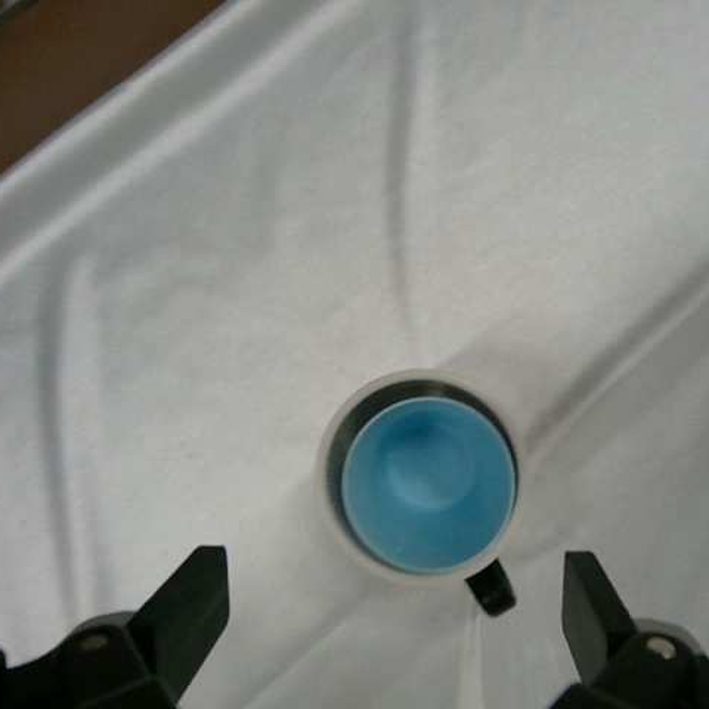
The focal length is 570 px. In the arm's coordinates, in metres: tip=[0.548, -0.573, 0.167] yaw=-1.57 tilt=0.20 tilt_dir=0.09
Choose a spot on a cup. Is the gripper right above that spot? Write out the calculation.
Cup: at (429, 489)
Going straight down, the gripper lands at: (415, 520)
Error right in the picture ≈ 0.006 m
Error up in the picture ≈ 0.013 m
Picture right, in the arm's axes = (cos(yaw), sin(yaw)) = (cos(-1.57), sin(-1.57)) = (0.001, -1.000)
Picture up, in the arm's axes = (-sin(yaw), cos(yaw)) = (1.000, 0.001)
Move = error right * picture right + error up * picture up = 0.006 * (0.001, -1.000) + 0.013 * (1.000, 0.001) = (0.013, -0.006) m
Goal = tip + move = (0.548, -0.573) + (0.013, -0.006) = (0.561, -0.579) m
Length of the move = sqrt(0.013^2 + (-0.006)^2) = 0.014 m
Lined up (within 0.02 m)? 0.014 < 0.02, so yes
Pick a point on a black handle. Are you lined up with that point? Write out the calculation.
Black handle: at (491, 593)
Going straight down, the gripper lands at: (415, 520)
Error right in the picture ≈ 0.034 m
Error up in the picture ≈ -0.034 m
Picture right, in the arm's axes = (cos(yaw), sin(yaw)) = (cos(-1.57), sin(-1.57)) = (0.001, -1.000)
Picture up, in the arm's axes = (-sin(yaw), cos(yaw)) = (1.000, 0.001)
Move = error right * picture right + error up * picture up = 0.034 * (0.001, -1.000) + (-0.034) * (1.000, 0.001) = (-0.034, -0.034) m
Goal = tip + move = (0.548, -0.573) + (-0.034, -0.034) = (0.514, -0.607) m
Length of the move = sqrt((-0.034)^2 + (-0.034)^2) = 0.048 m
Lined up (within 0.02 m)? 0.048 >= 0.02, so no
